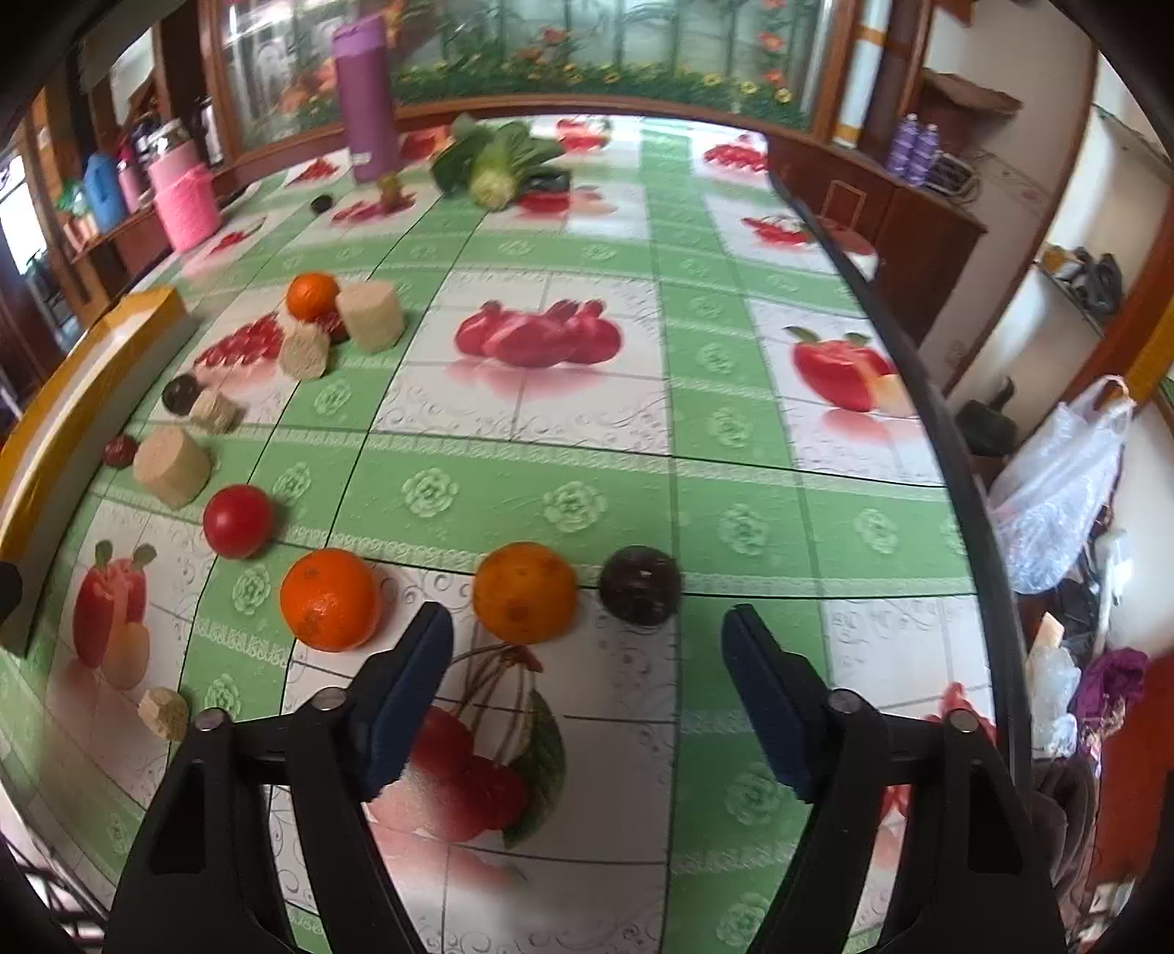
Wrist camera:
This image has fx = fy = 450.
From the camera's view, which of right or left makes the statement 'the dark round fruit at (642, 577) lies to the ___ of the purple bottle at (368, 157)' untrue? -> left
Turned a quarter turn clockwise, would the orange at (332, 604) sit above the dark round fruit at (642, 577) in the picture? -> yes
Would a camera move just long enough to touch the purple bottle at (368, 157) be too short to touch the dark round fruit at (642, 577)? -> no
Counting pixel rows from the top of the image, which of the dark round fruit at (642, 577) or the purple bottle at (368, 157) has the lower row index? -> the purple bottle
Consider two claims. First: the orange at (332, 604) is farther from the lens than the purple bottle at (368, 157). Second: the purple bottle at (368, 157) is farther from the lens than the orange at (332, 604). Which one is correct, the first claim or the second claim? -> the second claim
